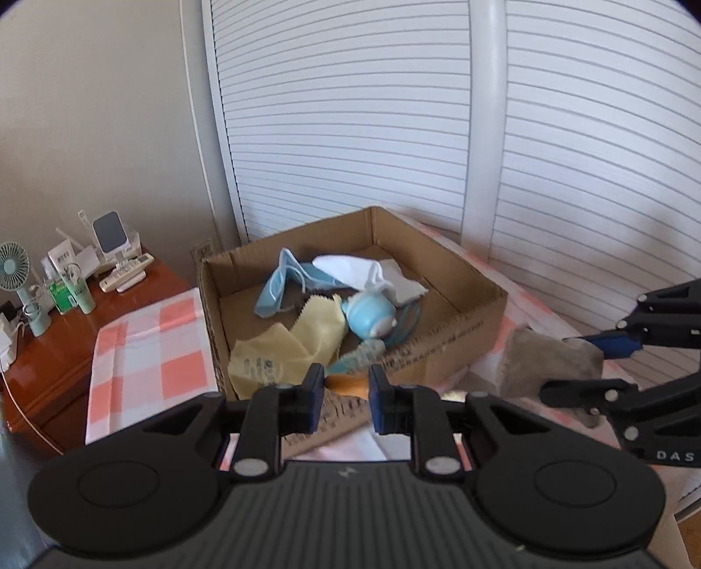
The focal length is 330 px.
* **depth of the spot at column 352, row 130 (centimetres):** 56.6
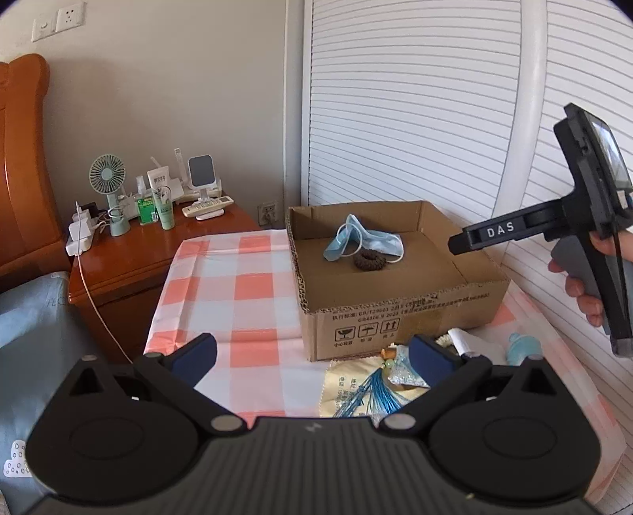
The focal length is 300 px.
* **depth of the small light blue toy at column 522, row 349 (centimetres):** 26.2
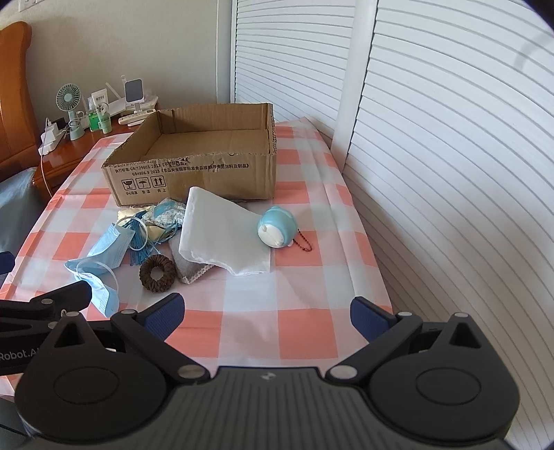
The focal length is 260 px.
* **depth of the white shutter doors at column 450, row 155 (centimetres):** 28.1
